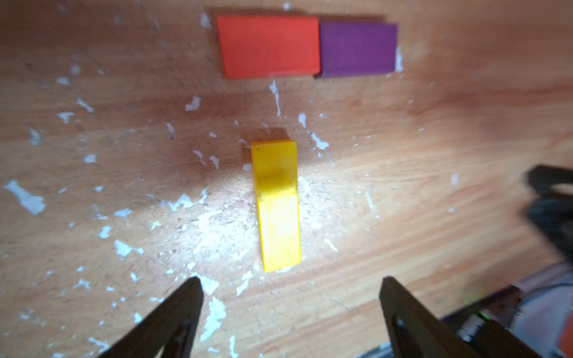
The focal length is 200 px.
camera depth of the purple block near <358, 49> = 5.3 inches
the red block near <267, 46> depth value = 4.6 inches
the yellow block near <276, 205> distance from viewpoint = 5.6 inches
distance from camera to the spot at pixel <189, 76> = 4.7 inches
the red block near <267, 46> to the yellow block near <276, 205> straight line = 3.7 inches
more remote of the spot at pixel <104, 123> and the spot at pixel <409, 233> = the spot at pixel <409, 233>
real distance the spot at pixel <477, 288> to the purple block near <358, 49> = 13.2 inches
